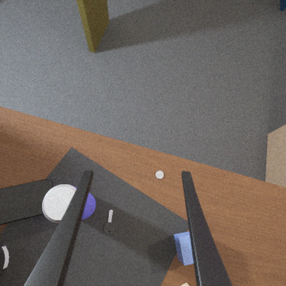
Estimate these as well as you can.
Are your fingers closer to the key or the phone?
It's the key.
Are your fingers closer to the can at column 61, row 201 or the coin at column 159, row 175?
It's the can.
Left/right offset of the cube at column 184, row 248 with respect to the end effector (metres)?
Best guess: 0.070 m right.
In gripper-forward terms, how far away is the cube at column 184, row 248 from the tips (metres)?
About 0.042 m, forward only.
